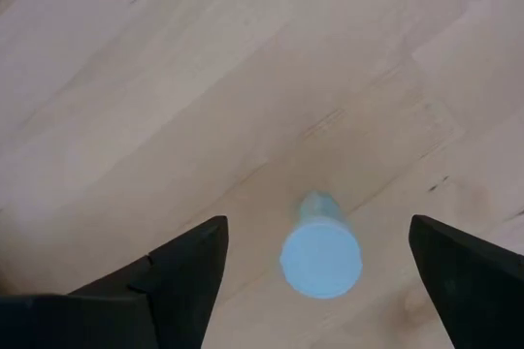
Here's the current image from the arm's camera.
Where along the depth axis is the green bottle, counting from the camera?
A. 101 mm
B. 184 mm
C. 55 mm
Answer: A.
